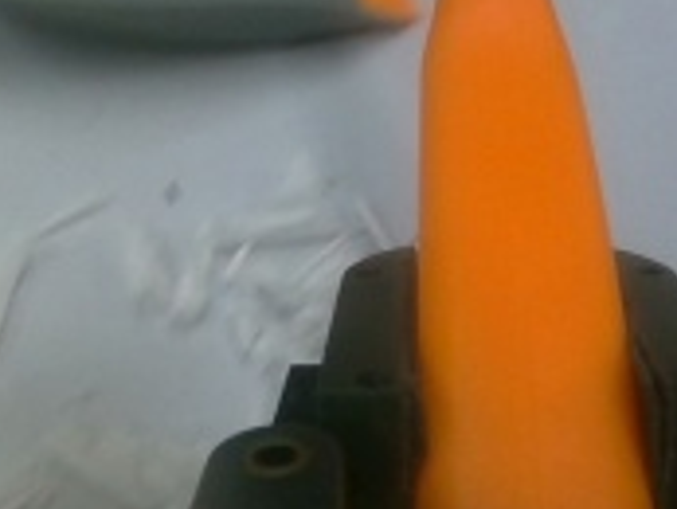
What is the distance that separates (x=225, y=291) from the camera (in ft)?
0.69

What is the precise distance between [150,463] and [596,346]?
0.432 ft

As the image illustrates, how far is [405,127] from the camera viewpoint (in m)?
0.23

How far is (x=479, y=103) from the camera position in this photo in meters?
0.09

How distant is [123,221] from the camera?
22.6 cm

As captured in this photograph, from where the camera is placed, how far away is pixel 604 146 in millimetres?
225

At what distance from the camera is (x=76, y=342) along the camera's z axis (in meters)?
0.21

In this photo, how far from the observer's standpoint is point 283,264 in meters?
0.21

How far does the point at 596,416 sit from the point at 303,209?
0.15 metres

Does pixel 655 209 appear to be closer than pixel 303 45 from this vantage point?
Yes

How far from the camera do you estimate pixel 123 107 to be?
0.819 ft

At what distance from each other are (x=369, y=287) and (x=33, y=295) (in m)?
0.14

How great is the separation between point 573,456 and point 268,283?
143 mm

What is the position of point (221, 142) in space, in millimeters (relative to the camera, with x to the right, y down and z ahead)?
(-31, -30, 239)

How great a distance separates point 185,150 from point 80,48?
56 millimetres

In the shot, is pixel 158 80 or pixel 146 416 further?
pixel 158 80

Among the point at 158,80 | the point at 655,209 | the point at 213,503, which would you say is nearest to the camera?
the point at 213,503

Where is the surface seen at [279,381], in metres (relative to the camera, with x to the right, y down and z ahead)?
(-0.013, 0.029, 0.196)

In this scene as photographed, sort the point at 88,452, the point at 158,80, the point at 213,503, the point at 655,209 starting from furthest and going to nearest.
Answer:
the point at 158,80 > the point at 655,209 > the point at 88,452 > the point at 213,503

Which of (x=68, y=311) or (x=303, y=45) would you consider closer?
(x=68, y=311)

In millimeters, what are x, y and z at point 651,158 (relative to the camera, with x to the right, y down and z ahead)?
(84, -26, 221)

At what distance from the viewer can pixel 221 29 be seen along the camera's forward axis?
9.75 inches
